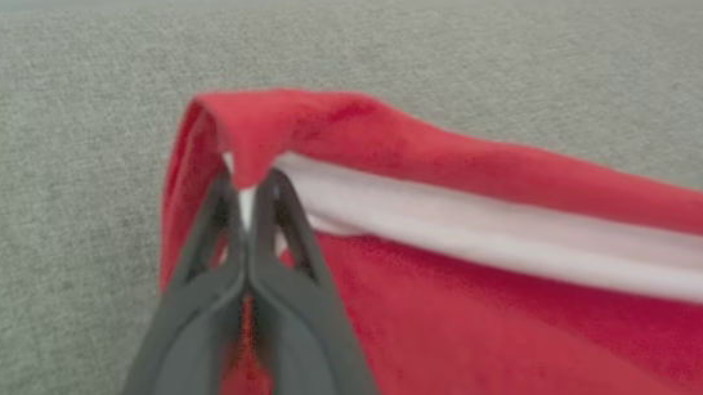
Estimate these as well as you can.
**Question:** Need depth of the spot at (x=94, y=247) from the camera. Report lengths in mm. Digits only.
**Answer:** 135

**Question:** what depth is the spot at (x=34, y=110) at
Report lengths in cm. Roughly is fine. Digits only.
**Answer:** 15

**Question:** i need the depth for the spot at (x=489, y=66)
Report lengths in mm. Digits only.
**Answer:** 242

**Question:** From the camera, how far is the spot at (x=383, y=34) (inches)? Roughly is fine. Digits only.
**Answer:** 9

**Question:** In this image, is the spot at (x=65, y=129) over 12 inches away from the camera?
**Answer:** no

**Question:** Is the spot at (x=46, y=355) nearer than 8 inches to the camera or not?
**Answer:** yes

